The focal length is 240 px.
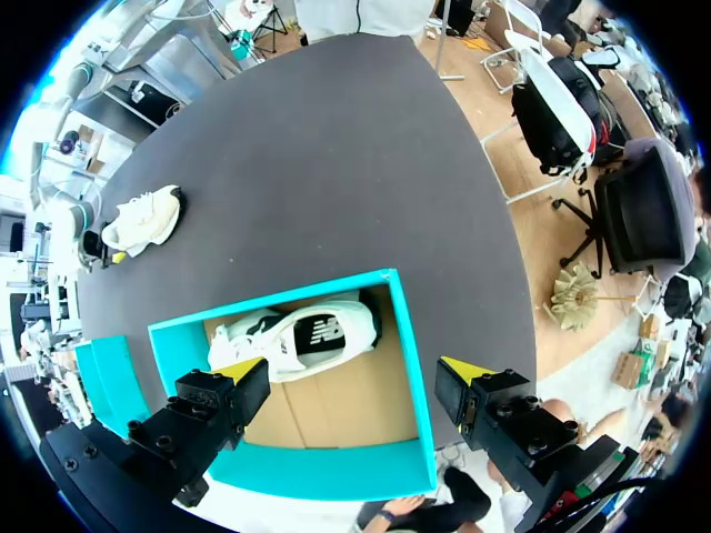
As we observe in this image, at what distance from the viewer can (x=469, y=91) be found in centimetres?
105.8

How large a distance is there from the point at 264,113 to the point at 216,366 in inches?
19.90

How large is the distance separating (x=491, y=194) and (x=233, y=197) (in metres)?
0.472

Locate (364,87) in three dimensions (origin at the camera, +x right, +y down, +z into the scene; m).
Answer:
(0.024, -0.384, 0.377)

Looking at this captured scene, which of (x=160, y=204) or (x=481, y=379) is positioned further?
(x=160, y=204)

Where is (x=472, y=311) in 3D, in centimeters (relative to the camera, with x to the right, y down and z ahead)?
(18.8, 6.2, 33.4)

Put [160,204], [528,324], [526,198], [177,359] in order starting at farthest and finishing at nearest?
[526,198]
[160,204]
[528,324]
[177,359]

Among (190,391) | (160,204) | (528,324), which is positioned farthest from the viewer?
(160,204)

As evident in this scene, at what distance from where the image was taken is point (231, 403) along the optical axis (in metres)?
0.069

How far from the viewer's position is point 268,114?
0.400 metres

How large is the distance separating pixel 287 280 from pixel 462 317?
0.287 m

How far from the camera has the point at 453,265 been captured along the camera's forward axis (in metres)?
0.342

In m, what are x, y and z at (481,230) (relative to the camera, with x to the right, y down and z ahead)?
(0.208, -0.068, 0.338)

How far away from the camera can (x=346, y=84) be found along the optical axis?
382 mm

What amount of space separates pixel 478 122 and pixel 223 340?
155.2cm

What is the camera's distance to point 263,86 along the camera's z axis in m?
0.410

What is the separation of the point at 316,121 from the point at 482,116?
127.4 centimetres

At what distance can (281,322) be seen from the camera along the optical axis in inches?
10.59

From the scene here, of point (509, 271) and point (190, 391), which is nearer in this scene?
point (190, 391)

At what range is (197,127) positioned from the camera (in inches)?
16.92

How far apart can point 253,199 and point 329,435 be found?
450 mm

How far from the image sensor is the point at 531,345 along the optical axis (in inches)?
12.42

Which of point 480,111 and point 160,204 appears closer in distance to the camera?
point 160,204
